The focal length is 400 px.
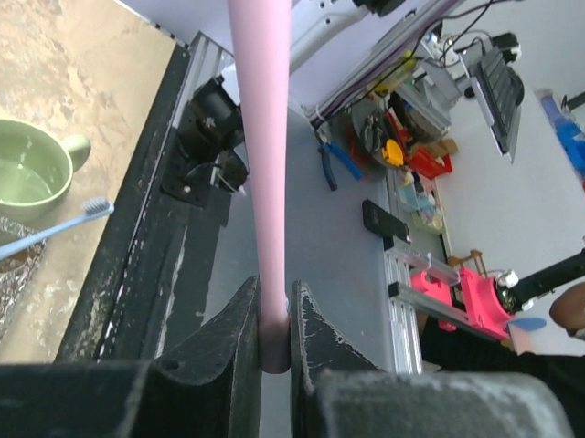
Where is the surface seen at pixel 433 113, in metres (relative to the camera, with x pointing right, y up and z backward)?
(0.507, 0.378, -1.404)

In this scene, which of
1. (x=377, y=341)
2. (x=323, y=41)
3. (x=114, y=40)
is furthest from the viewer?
(x=377, y=341)

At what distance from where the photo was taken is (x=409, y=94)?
134.9 cm

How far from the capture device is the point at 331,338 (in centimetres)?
8.7

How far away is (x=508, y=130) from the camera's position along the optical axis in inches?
24.67

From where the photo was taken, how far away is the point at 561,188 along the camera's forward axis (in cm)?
234.0

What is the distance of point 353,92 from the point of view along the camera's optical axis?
0.84 m

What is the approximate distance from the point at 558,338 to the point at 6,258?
2389 millimetres

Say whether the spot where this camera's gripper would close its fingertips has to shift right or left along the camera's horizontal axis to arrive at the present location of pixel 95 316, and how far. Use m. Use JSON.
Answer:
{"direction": "left", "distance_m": 0.218}

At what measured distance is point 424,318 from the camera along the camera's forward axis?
993 millimetres

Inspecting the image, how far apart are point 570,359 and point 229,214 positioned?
85.4 cm

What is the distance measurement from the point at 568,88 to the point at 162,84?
2.90 meters

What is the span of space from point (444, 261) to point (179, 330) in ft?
8.24

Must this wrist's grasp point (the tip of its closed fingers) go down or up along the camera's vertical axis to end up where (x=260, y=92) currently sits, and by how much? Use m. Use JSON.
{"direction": "up", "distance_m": 0.048}

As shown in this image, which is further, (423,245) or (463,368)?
(423,245)

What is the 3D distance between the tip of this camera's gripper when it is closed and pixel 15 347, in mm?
369

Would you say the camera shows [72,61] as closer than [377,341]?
Yes

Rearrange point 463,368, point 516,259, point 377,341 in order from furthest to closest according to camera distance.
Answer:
point 516,259 > point 463,368 > point 377,341

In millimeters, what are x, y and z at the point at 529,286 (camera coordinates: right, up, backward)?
(546, -155, -892)

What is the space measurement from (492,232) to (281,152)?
9.196 ft

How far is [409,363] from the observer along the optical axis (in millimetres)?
746

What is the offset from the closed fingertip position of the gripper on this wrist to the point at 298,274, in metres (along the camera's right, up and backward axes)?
(0.015, -0.068, -0.516)

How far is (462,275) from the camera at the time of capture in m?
1.00

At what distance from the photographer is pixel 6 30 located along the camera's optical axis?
524 millimetres

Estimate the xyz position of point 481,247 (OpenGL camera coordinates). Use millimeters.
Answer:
(1247, -190, -2572)

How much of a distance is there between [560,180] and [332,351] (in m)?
2.82
